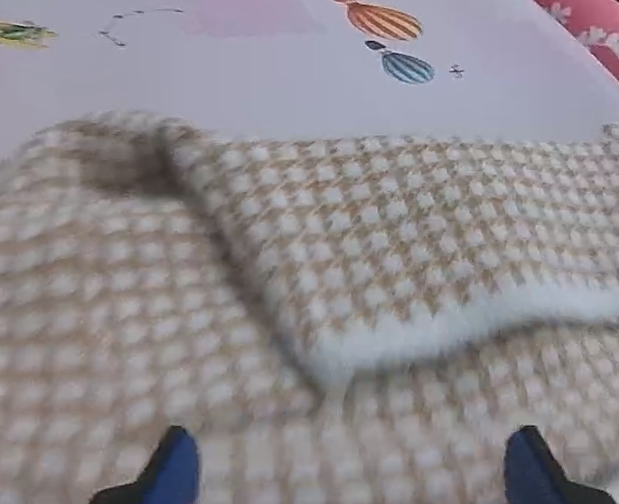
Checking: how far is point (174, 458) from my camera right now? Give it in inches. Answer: Around 4.0in.
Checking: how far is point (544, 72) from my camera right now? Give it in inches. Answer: Around 16.0in.
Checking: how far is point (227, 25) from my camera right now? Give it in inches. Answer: Around 15.3in.
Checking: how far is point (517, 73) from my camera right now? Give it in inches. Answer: Around 15.9in.
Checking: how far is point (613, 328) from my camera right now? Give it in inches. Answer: Around 8.4in.
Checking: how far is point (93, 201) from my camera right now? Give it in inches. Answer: Around 8.1in.
